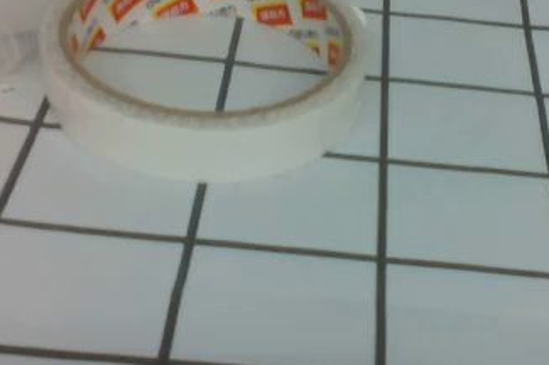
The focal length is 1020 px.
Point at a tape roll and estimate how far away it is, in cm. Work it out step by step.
Position in the image: (174, 144)
Opposite edges: (43, 68), (364, 68)
Apparent size = 364 - 43 = 321 px
True size ≈ 8.9 cm
Depth = focal length × true size / apparent size = 1020 × 8.9 / 321 = 28.3 cm
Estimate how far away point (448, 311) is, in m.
0.249
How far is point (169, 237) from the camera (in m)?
0.256
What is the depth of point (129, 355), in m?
0.228
